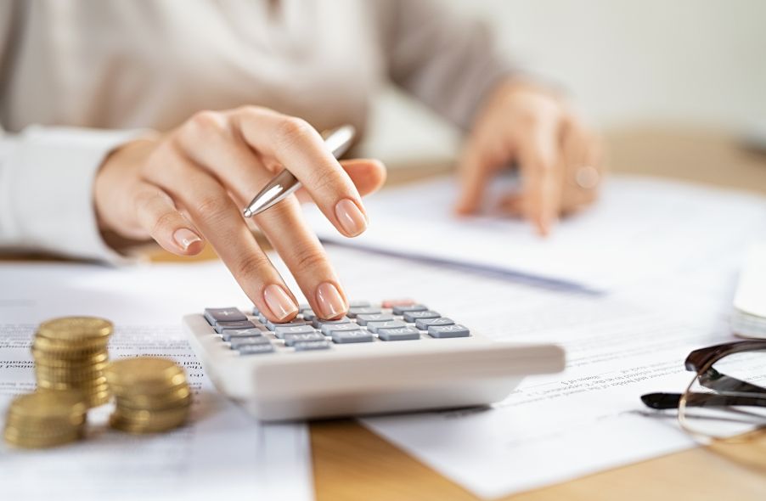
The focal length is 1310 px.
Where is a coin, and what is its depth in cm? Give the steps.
Pixel: (76, 329)
Opposite edges: (37, 329), (114, 329)
Size in the image = 114 - 37 = 77 px
Real size ≈ 2.6 cm
Depth = focal length × real size / size in the image = 1310 × 2.6 / 77 = 44.2 cm
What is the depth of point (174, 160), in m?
0.572
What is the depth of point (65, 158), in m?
0.662
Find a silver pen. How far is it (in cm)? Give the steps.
Pixel: (290, 181)
Opposite edges: (245, 216), (353, 127)
Size in the image = √((353 - 245)² + (216 - 127)²) = 140 px
Real size ≈ 5.7 cm
Depth = focal length × real size / size in the image = 1310 × 5.7 / 140 = 53.3 cm
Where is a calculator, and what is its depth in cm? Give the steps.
Pixel: (359, 361)
Opposite edges: (196, 353), (563, 366)
Size in the image = √((563 - 196)² + (366 - 353)²) = 367 px
Real size ≈ 12.2 cm
Depth = focal length × real size / size in the image = 1310 × 12.2 / 367 = 43.5 cm
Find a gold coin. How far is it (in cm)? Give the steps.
Pixel: (144, 374)
Opposite edges: (104, 373), (185, 374)
Size in the image = √((185 - 104)² + (374 - 373)²) = 81 px
Real size ≈ 2.6 cm
Depth = focal length × real size / size in the image = 1310 × 2.6 / 81 = 42.0 cm
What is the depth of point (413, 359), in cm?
42.4
